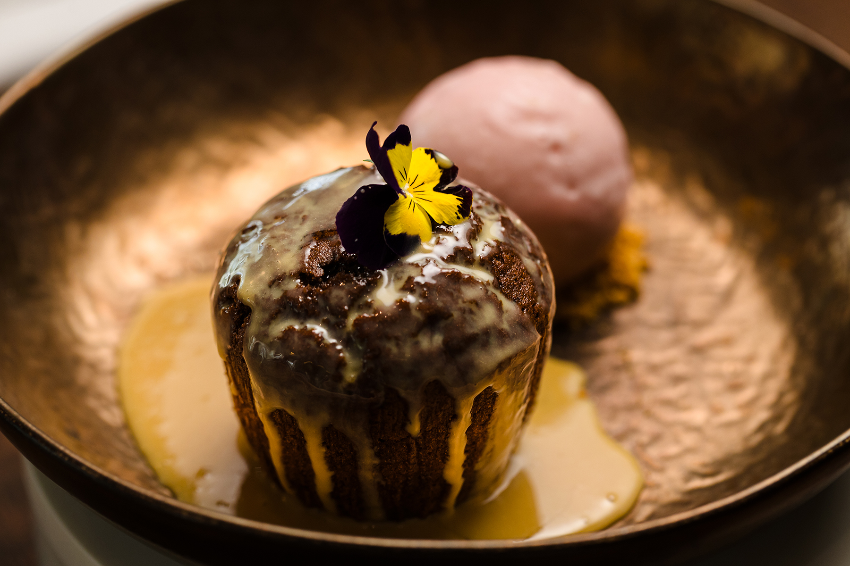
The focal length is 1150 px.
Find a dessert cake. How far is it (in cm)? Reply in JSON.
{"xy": [382, 345], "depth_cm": 20.5}
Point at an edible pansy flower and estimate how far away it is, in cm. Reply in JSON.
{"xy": [401, 200], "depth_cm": 21.2}
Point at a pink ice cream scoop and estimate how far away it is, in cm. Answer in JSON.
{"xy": [533, 149], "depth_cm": 27.5}
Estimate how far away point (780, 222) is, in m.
0.308
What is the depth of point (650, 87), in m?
0.341
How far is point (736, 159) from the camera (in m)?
0.325
